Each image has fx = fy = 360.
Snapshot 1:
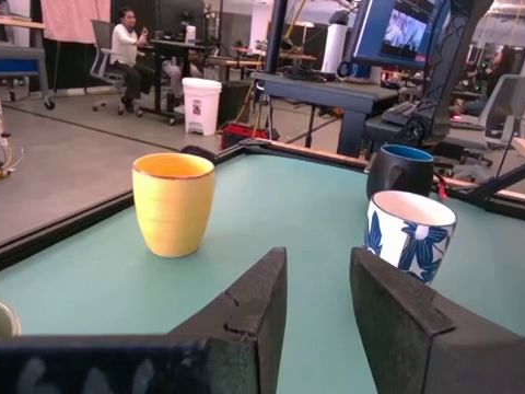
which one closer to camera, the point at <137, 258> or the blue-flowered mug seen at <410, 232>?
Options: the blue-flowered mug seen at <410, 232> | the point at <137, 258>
the blue-flowered mug seen at <410, 232>
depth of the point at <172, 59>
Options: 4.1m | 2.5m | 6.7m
4.1m
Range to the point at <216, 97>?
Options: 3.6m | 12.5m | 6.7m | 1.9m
3.6m
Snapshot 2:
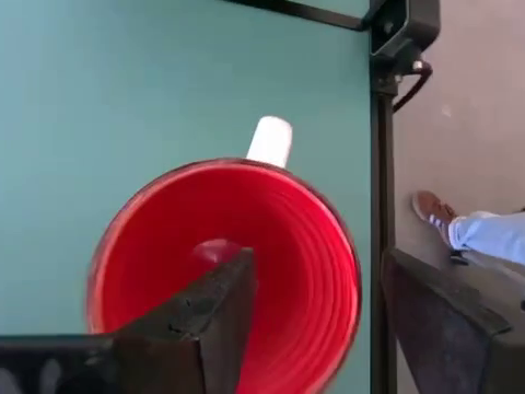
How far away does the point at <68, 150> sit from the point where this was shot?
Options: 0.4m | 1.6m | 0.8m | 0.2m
0.2m
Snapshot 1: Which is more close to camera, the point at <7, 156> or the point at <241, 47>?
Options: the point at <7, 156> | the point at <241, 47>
the point at <7, 156>
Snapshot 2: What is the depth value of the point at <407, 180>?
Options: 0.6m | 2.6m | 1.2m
1.2m
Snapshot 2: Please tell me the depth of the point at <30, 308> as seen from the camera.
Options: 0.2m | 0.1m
0.2m
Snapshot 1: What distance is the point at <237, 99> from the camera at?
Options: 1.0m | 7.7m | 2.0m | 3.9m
3.9m
